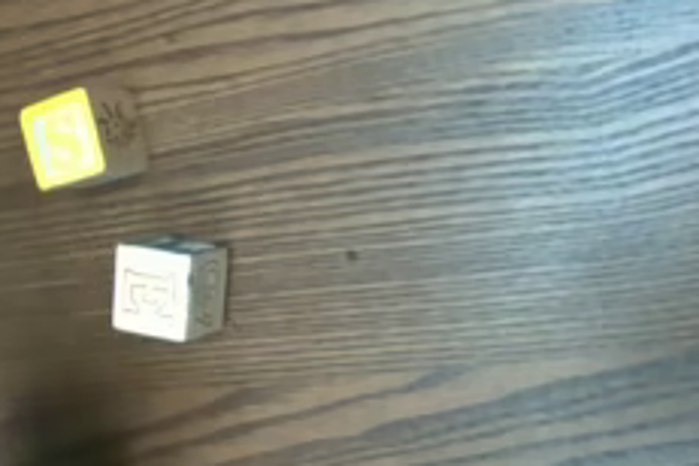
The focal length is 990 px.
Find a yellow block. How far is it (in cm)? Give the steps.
Location: (65, 134)
Edge pixels: (26, 147), (142, 124)
Span in the image = sqrt((142 - 26)**2 + (147 - 124)**2) = 118 px
Real span ~ 4.2 cm
Depth = focal length * real span / span in the image = 990 * 4.2 / 118 = 35.2 cm
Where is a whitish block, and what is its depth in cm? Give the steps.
Location: (167, 285)
Edge pixels: (113, 283), (225, 295)
Span in the image = sqrt((225 - 113)**2 + (295 - 283)**2) = 113 px
Real span ~ 3.9 cm
Depth = focal length * real span / span in the image = 990 * 3.9 / 113 = 34.2 cm
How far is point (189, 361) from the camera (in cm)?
37.1
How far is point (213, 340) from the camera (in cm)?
36.5
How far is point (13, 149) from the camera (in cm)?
38.8
